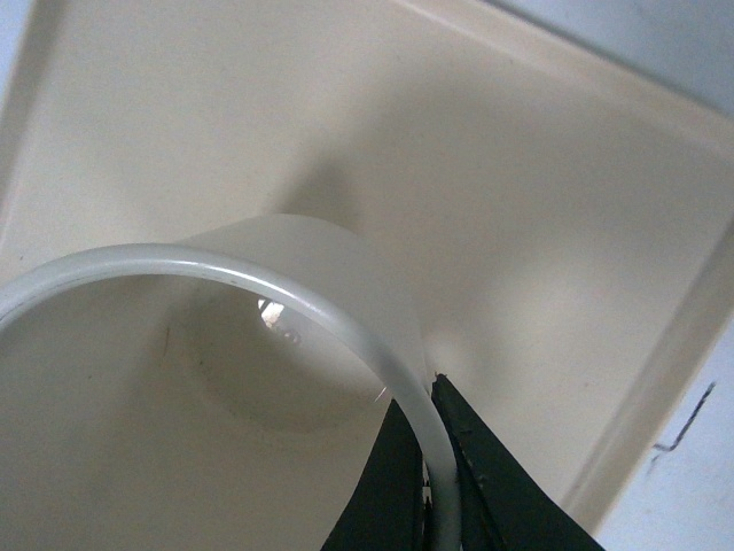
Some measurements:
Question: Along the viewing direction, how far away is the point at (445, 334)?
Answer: 19.4 centimetres

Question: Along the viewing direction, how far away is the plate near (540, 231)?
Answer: 18.6 centimetres

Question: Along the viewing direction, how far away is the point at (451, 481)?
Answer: 7.3 centimetres

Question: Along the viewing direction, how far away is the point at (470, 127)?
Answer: 18.4 centimetres

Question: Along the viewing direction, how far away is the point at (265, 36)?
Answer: 18.5 centimetres

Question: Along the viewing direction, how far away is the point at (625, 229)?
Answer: 18.4 centimetres

